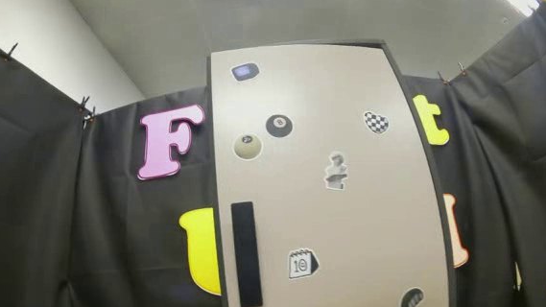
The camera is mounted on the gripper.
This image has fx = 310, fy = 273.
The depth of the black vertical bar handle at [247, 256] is 18.1 inches.
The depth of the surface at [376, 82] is 24.6 inches.
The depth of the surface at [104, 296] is 36.4 inches.
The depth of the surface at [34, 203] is 38.7 inches.
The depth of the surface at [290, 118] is 23.2 inches.
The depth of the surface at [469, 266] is 29.2 inches.
